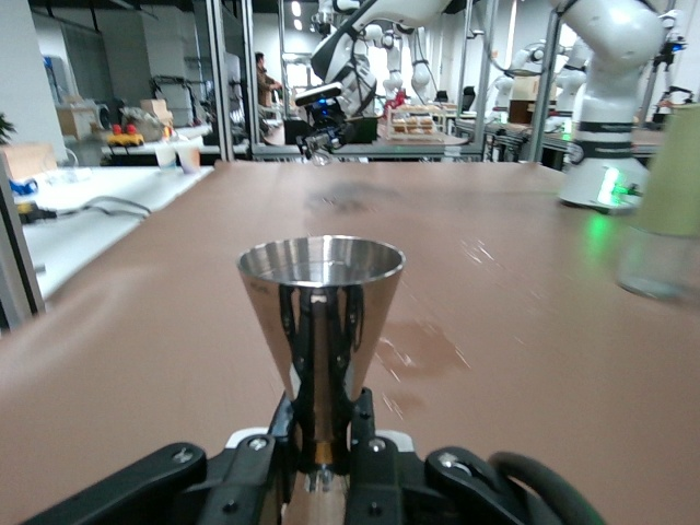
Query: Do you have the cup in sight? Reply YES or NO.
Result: YES.
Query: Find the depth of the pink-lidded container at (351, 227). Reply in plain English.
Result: I can't spot any pink-lidded container.
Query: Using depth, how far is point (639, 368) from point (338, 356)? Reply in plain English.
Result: Approximately 41.3 centimetres.
